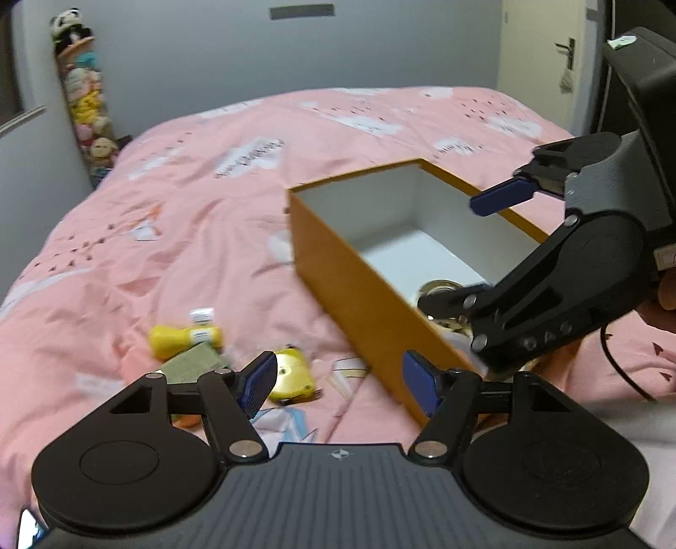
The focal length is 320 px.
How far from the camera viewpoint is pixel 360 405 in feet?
0.94

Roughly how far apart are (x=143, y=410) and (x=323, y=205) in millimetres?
325

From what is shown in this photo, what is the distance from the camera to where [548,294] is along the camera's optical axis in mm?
106

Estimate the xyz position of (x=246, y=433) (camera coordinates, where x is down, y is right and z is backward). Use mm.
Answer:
(35, -21, -67)

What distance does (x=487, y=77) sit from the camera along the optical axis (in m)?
1.97

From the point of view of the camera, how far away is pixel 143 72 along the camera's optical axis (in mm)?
1338

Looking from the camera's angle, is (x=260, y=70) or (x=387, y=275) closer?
(x=387, y=275)

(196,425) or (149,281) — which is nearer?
(196,425)

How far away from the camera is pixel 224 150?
645 mm

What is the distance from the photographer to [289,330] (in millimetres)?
332

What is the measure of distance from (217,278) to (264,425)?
187mm

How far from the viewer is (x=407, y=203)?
45.6cm

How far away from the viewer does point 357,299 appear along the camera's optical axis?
0.910 ft

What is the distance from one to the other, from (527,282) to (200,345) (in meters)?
0.28

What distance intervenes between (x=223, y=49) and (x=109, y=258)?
176.2 centimetres

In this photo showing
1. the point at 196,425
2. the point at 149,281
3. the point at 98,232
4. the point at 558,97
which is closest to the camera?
the point at 196,425

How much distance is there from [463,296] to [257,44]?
6.787ft

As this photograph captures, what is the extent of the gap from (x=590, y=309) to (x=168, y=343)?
1.115ft

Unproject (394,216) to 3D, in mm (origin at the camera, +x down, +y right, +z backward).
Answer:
(-99, 83, -456)

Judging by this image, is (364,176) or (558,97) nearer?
(364,176)

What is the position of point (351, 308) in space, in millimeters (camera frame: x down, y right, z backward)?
(23, 13, -295)

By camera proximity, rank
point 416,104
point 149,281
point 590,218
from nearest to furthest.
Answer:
point 590,218
point 149,281
point 416,104

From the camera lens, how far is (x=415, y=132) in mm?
777
